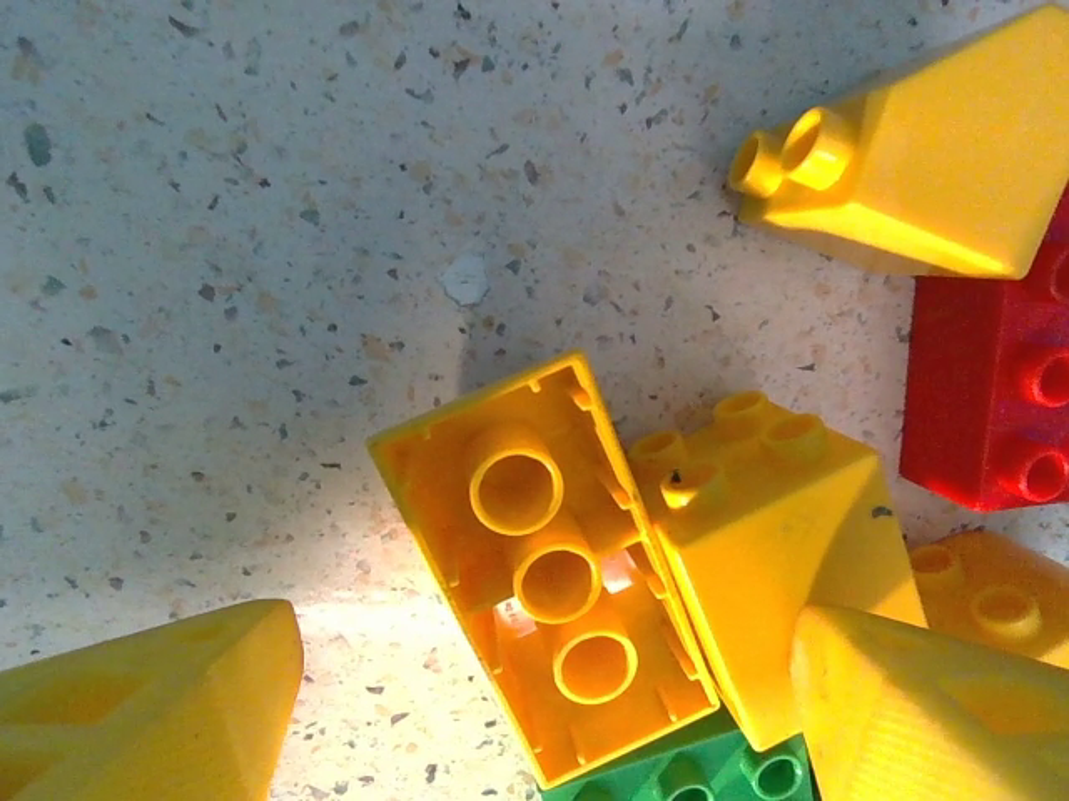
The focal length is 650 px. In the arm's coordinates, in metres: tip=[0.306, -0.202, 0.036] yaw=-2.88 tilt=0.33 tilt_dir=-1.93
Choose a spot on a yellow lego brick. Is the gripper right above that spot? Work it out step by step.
Yellow lego brick: at (937, 171)
Going straight down, the gripper lands at: (539, 627)
Offset right in the picture ≈ 0.049 m
Offset up in the picture ≈ 0.064 m
Picture right, in the arm's axes = (cos(yaw), sin(yaw)) = (cos(-2.88), sin(-2.88)) = (-0.966, -0.259)
Picture up, in the arm's axes = (-sin(yaw), cos(yaw)) = (0.259, -0.966)
Move = offset right × picture right + offset up × picture up = 0.049 × (-0.966, -0.259) + 0.064 × (0.259, -0.966) = (-0.031, -0.075) m
Goal = tip + move = (0.306, -0.202) + (-0.031, -0.075) = (0.275, -0.277) m
Distance to move = √((-0.031)² + (-0.075)²) = 0.081 m
Lined up (within 0.02 m)? 0.081 ≥ 0.02, so no
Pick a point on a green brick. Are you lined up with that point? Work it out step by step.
Green brick: at (704, 763)
Going straight down, the gripper lands at: (539, 627)
Offset right in the picture ≈ 0.029 m
Offset up in the picture ≈ -0.030 m
Picture right, in the arm's axes = (cos(yaw), sin(yaw)) = (cos(-2.88), sin(-2.88)) = (-0.966, -0.259)
Picture up, in the arm's axes = (-sin(yaw), cos(yaw)) = (0.259, -0.966)
Move = offset right × picture right + offset up × picture up = 0.029 × (-0.966, -0.259) + (-0.030) × (0.259, -0.966) = (-0.036, 0.021) m
Goal = tip + move = (0.306, -0.202) + (-0.036, 0.021) = (0.270, -0.181) m
Distance to move = √((-0.036)² + 0.021²) = 0.042 m
Lined up (within 0.02 m)? 0.042 ≥ 0.02, so no
